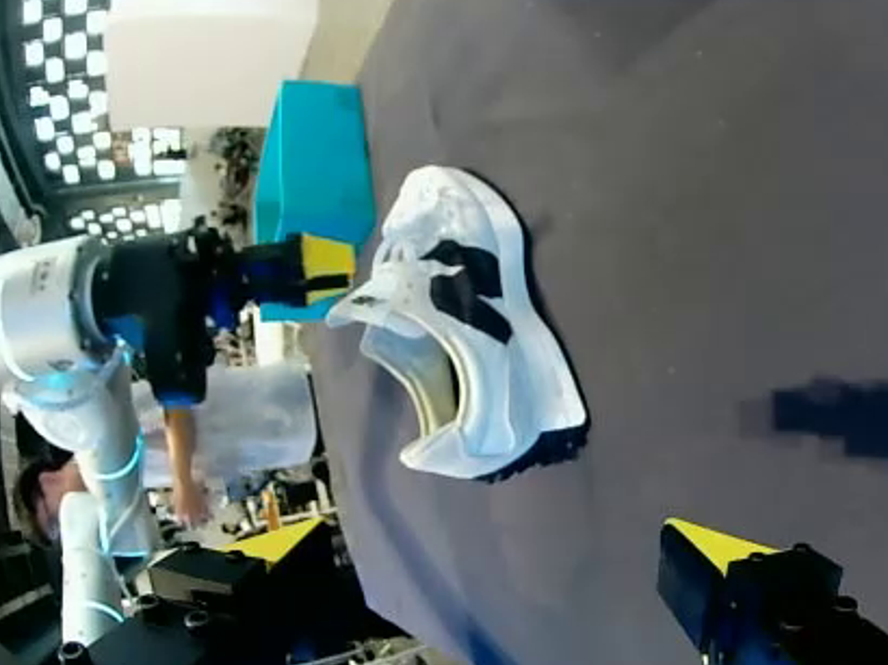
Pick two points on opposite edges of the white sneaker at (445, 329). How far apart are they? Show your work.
Physical size ≈ 13.2 cm
Edge pixels: (368, 357), (531, 299)
Size in the image = √((531 - 368)² + (357 - 299)²) = 173 px
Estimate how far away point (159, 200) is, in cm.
544.7
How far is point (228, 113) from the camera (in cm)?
451.0
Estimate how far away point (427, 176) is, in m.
0.366
